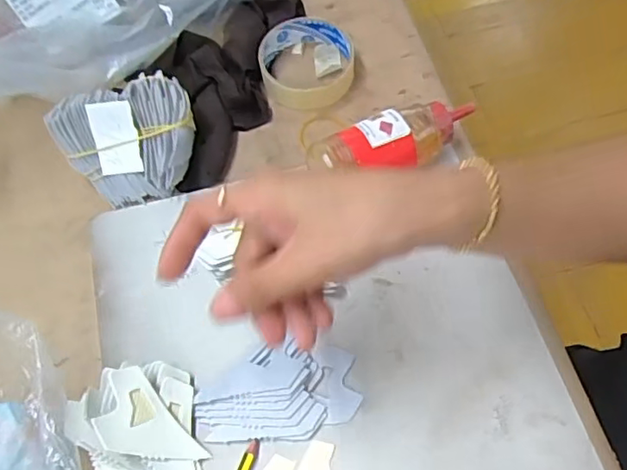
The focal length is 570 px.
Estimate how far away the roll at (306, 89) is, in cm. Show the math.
Edges: (258, 62), (355, 62)
Real size: about 8.6 cm
Apparent size = 355 - 258 = 97 px
Depth = focal length * real size / apparent size = 570 * 8.6 / 97 = 50.5 cm
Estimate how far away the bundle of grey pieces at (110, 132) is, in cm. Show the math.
Edges: (56, 145), (190, 103)
Real size: about 11.1 cm
Apparent size = sqrt((190 - 56)^2 + (145 - 103)^2) = 140 px
Depth = focal length * real size / apparent size = 570 * 11.1 / 140 = 45.2 cm
